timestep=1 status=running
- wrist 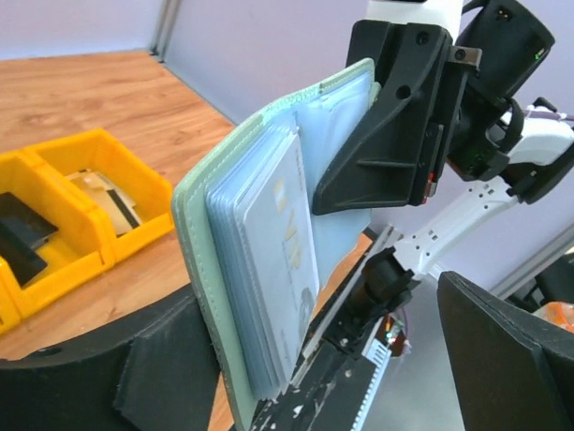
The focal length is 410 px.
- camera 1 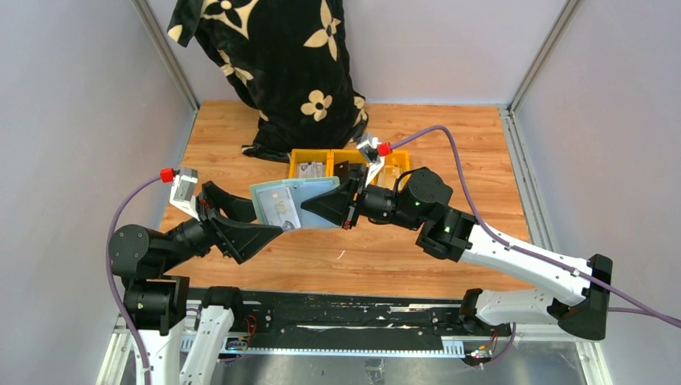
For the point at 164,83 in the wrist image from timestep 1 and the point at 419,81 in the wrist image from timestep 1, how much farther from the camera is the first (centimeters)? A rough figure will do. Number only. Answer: 74
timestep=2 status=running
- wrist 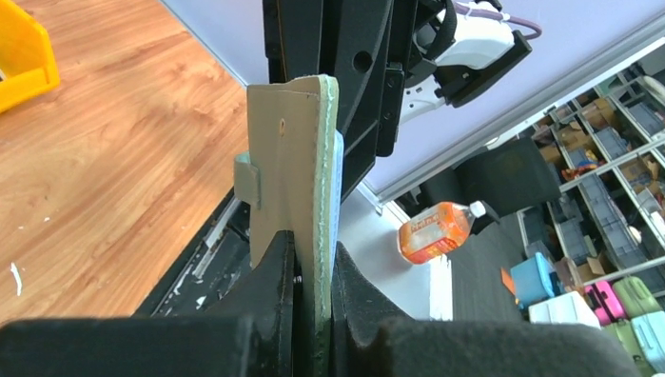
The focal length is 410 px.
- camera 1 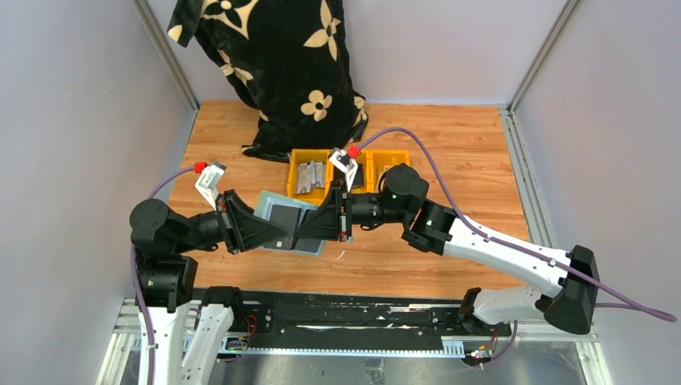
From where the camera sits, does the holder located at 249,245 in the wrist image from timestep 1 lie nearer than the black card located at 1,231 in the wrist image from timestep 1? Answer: Yes.
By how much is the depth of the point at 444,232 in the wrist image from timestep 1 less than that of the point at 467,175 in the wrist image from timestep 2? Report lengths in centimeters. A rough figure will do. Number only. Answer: 225
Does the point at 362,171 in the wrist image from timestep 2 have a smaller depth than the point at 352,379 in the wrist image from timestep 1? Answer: Yes.
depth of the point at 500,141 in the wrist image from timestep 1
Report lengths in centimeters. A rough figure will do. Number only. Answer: 34
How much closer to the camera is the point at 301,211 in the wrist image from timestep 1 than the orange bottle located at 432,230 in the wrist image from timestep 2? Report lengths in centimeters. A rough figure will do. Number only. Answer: 75
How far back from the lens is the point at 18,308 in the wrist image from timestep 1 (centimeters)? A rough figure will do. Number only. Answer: 45
